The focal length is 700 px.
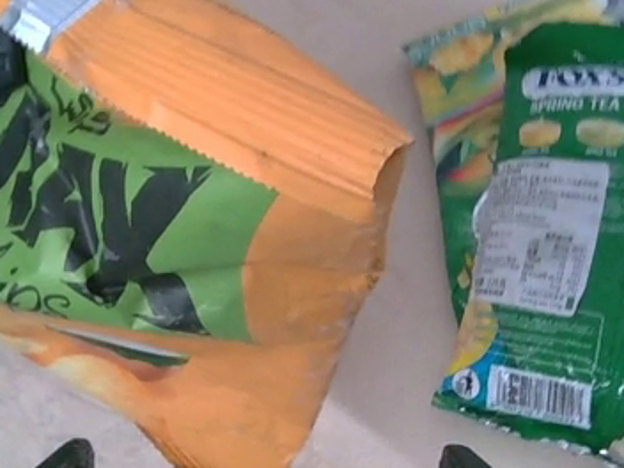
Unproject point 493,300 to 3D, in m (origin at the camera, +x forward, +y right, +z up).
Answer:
(0.273, 0.069, -0.026)

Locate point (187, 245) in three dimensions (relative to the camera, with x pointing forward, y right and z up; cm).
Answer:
(12.7, -2.3, -0.2)

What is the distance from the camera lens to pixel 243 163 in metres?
0.106

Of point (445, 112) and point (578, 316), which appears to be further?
point (445, 112)

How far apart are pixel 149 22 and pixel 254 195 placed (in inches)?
1.52

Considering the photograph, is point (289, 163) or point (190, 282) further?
point (190, 282)

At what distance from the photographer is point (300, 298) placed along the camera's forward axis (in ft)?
0.449

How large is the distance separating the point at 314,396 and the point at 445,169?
0.538 ft

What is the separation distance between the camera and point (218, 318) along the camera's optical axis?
141mm

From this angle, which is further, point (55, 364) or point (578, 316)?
point (578, 316)

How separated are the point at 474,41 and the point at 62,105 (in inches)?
9.39

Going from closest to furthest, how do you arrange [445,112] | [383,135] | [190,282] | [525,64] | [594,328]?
[383,135] → [190,282] → [594,328] → [525,64] → [445,112]

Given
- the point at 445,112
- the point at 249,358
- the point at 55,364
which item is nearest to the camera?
the point at 249,358

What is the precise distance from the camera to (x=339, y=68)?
40.1 cm

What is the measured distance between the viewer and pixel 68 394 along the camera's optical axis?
35.7 cm

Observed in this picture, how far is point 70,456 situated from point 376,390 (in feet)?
0.757

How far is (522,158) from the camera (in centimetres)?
28.7

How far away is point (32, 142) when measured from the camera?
0.154m

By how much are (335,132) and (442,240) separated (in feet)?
0.763

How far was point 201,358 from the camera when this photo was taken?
7.53 inches

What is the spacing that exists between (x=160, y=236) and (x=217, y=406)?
89 mm

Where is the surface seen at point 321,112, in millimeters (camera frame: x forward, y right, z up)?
(103, 1, 18)

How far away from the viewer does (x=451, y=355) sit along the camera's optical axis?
29.7 cm
